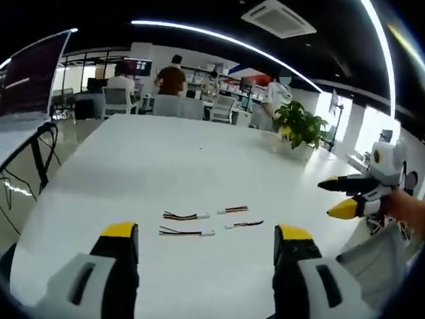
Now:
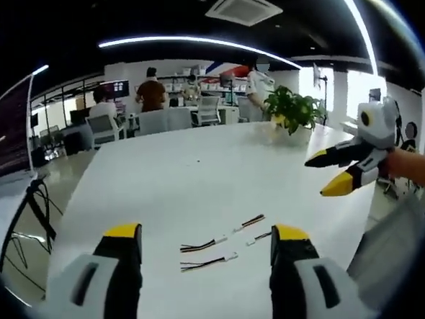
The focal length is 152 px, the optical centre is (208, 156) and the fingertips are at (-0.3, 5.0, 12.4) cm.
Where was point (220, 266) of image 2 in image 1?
[197, 239]
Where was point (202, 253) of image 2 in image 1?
[182, 223]
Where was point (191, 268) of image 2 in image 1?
[169, 234]
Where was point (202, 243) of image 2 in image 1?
[185, 214]
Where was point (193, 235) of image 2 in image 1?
[178, 206]
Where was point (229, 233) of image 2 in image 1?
[212, 213]
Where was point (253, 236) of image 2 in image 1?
[233, 222]
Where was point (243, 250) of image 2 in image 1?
[221, 231]
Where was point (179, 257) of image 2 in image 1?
[159, 221]
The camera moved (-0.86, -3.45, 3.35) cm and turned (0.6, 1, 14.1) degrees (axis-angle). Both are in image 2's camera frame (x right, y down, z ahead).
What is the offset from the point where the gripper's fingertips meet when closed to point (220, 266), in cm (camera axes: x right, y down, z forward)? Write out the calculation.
Match in image 1: (197, 239)
Lens distortion: too large to triangulate
Estimated depth ≈ 20.7 cm
Right of the camera ≈ 2.1 cm
Down from the camera ≈ 18.7 cm
From the fingertips = (right, down, depth) − fingertips = (2.1, 18.7, 20.7) − (-0.3, 5.0, 12.4) = (2.4, 13.7, 8.3) cm
Is that point where the fingertips would close? no
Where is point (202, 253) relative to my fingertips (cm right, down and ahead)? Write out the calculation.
Match in image 1: (182, 223)
Lens distortion: too large to triangulate
Estimated depth ≈ 23.6 cm
Right of the camera ≈ -1.2 cm
Down from the camera ≈ 17.6 cm
From the fingertips = (right, down, depth) − fingertips = (-1.2, 17.6, 23.6) − (-0.3, 5.0, 12.4) = (-0.9, 12.6, 11.2) cm
Is that point where the fingertips would close? no
